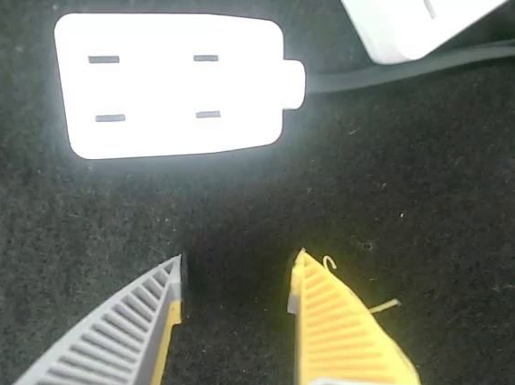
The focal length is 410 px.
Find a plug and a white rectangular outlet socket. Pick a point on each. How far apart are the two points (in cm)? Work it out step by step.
Plug: pixel (156, 83), depth ≈ 8.8 cm
White rectangular outlet socket: pixel (399, 31), depth ≈ 9.2 cm
Offset in the image plane ≈ 5.5 cm
Depth offset = 9.2 - 8.8 = 0.4 cm
Total distance = √(offset in the image plane² + depth offset²) = √(5.5² + 0.4²) = 5.5 cm
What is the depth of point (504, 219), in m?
0.125
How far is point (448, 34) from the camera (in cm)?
9.0
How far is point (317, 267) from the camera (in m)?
0.111
